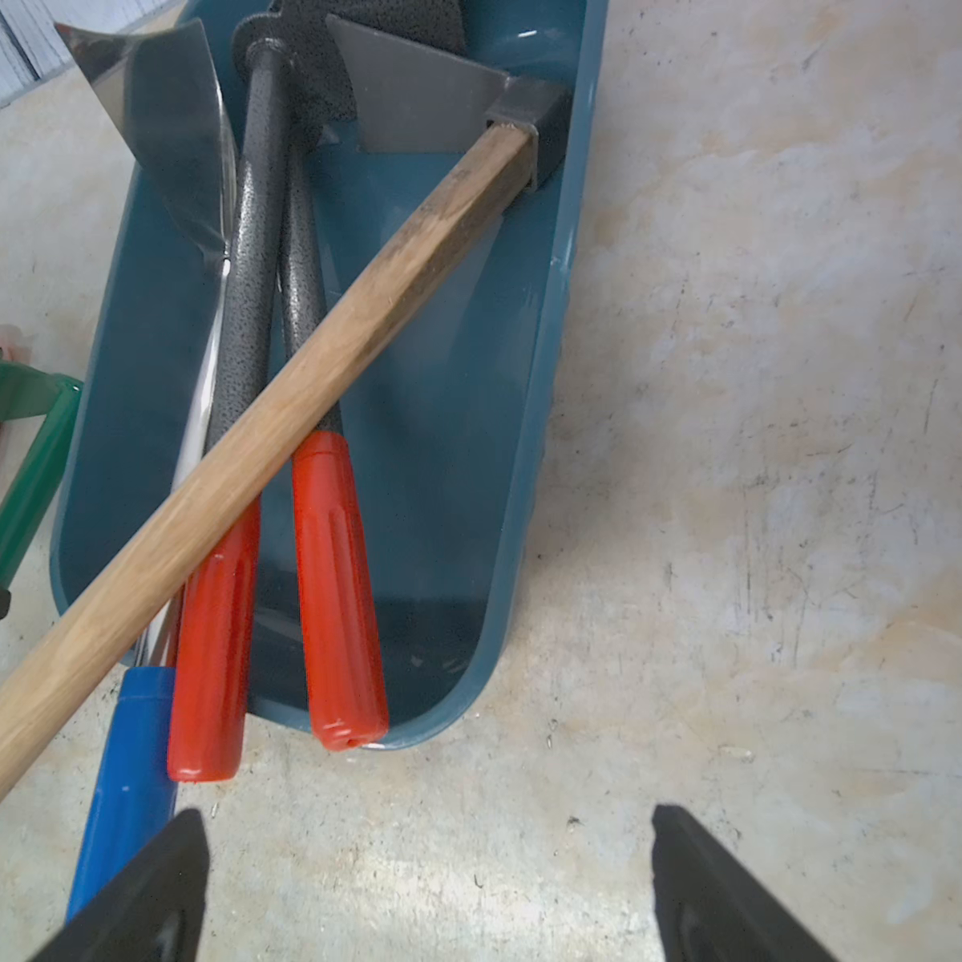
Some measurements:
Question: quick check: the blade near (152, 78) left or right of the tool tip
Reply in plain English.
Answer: Relative to my fingers, the blade near (152, 78) is on my left.

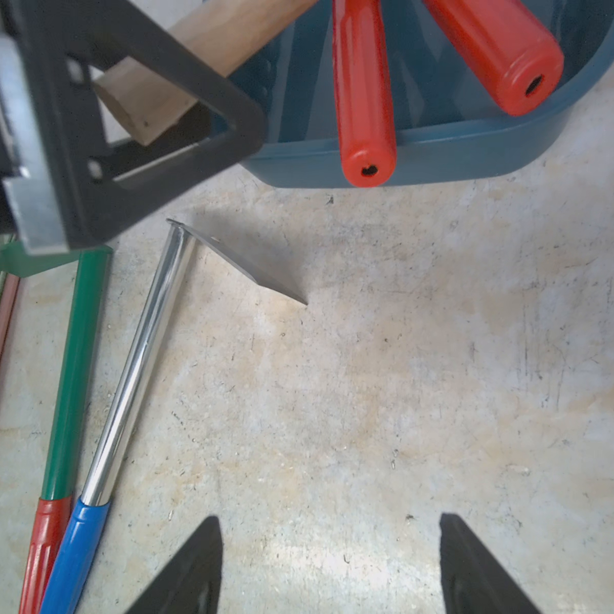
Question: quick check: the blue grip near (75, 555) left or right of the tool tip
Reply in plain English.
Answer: Relative to my fingers, the blue grip near (75, 555) is on my left.

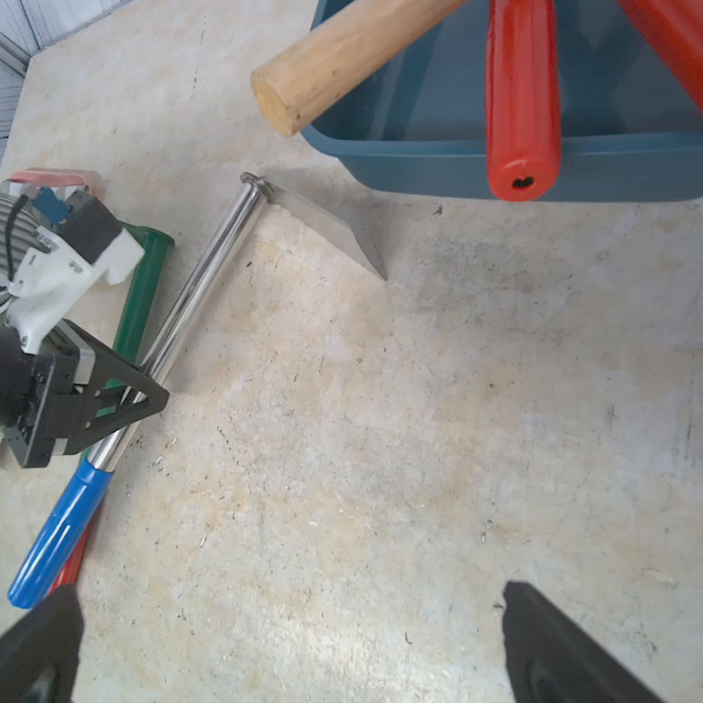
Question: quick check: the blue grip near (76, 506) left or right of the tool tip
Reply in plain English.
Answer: Relative to my fingers, the blue grip near (76, 506) is on my left.

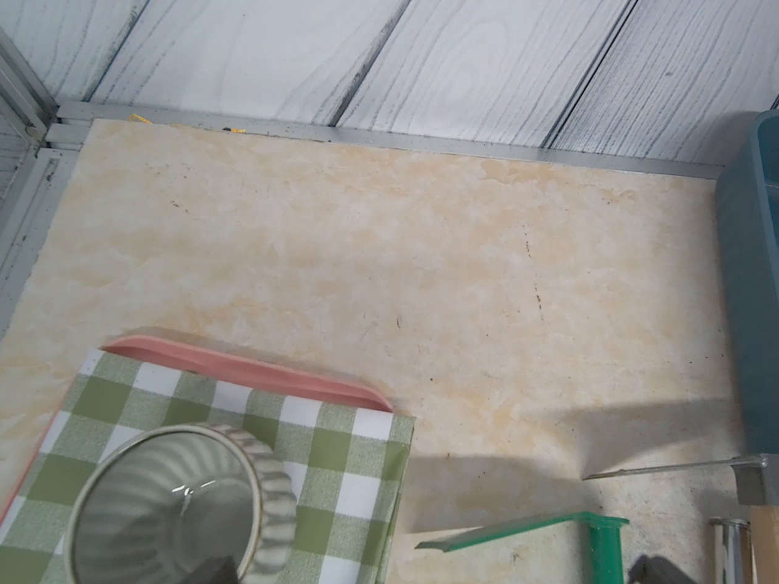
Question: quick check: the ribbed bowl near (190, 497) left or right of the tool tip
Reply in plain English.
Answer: Relative to my fingers, the ribbed bowl near (190, 497) is on my left.

